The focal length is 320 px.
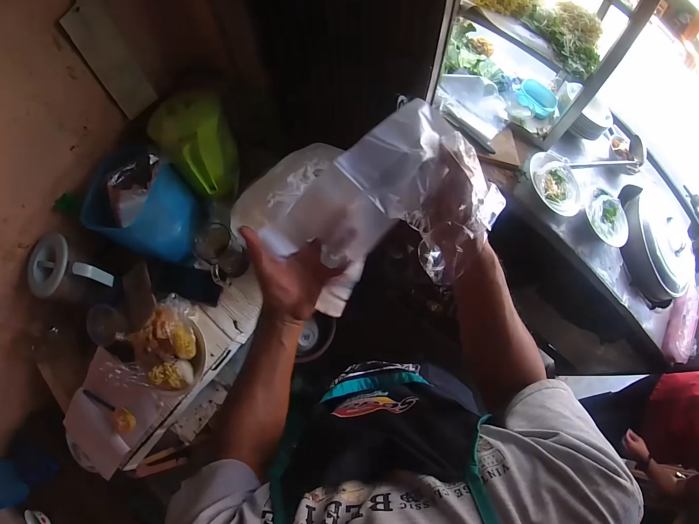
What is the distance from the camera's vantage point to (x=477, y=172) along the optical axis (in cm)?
34.0

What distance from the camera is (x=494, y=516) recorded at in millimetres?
158

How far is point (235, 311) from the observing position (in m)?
0.627

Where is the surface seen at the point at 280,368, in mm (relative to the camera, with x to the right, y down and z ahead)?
(-91, 143, 410)

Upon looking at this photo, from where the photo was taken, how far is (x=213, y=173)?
0.550 metres

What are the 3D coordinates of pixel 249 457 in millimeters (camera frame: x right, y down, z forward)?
(-129, 267, 365)

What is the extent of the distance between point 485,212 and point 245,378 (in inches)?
14.39

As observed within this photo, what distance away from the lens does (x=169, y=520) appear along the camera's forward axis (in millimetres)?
239

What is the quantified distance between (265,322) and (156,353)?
28.1 cm

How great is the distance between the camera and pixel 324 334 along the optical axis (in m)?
1.268

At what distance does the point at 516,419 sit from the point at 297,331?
0.988 feet

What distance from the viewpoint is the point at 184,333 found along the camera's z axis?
52.0 cm

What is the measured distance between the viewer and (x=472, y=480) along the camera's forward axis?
0.666 feet

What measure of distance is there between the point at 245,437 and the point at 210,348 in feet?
0.954

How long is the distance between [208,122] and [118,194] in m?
0.209

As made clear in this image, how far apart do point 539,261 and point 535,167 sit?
27.9cm

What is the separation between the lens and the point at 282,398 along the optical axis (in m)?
0.412

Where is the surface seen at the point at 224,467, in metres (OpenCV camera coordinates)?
(-0.139, 0.241, 0.300)
